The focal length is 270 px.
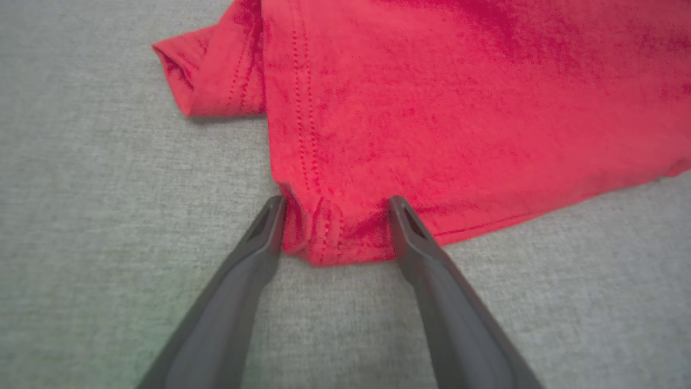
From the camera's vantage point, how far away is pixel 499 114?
0.122 m

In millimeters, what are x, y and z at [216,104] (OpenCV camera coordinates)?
(-50, -33, 103)

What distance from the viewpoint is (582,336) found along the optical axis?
3.44 inches

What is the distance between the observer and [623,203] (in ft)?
0.375

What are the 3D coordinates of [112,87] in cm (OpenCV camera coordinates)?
(-10.2, -4.5, 11.3)

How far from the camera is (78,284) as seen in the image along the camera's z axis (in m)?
0.077

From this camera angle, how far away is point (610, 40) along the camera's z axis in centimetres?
13.1

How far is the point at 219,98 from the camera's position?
0.336ft

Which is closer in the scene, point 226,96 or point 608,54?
point 226,96

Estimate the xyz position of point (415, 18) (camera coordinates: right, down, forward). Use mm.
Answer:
(36, -85, 129)

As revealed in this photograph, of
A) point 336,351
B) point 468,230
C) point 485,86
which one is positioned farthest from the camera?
point 485,86

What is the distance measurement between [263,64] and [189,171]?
51 mm

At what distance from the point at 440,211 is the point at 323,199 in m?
0.044

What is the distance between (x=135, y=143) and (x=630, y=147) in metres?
0.217

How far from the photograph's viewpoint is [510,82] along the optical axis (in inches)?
5.08

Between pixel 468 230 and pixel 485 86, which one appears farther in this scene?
pixel 485 86

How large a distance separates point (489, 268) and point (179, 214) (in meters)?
0.110

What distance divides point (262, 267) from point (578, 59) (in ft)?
0.595

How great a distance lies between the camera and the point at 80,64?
118mm

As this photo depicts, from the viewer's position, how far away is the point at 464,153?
0.111 meters

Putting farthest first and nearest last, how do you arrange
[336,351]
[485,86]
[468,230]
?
[485,86]
[468,230]
[336,351]

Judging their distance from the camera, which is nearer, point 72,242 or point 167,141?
point 72,242

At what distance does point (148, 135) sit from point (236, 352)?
88 mm
